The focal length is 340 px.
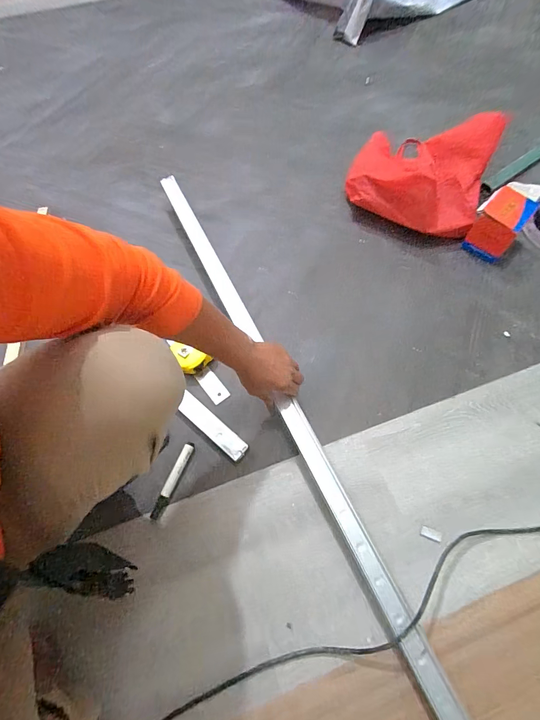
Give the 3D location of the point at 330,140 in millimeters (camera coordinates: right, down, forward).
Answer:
(188, -676, 1039)

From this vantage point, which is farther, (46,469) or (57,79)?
(57,79)

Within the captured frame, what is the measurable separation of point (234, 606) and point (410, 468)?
1.246 feet

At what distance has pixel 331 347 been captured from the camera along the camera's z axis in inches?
29.49

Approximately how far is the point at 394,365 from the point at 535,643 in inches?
18.86

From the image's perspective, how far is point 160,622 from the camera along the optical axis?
528mm

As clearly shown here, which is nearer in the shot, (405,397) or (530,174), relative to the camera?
(405,397)

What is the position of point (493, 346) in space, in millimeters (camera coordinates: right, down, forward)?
(483, -30, 728)

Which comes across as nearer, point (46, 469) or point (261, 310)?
point (46, 469)

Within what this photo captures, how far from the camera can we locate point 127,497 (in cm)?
60.4

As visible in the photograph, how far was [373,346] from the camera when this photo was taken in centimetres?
74.0

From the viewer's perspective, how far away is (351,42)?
50.00 inches

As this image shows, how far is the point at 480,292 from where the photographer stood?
793 millimetres

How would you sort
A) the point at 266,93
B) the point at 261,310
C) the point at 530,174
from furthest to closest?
1. the point at 266,93
2. the point at 530,174
3. the point at 261,310

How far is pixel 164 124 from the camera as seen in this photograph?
115.8cm

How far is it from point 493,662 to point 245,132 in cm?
133.5

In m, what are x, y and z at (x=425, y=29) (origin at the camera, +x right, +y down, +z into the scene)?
(0.599, -1.270, 1.296)

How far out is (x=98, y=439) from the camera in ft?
1.04

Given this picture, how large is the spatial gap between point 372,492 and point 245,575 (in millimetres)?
258

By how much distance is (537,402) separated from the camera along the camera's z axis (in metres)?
0.66

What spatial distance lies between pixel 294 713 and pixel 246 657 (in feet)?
0.31

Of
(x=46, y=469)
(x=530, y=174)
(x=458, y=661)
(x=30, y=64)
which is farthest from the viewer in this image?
(x=30, y=64)

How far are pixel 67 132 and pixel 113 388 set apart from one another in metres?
1.26
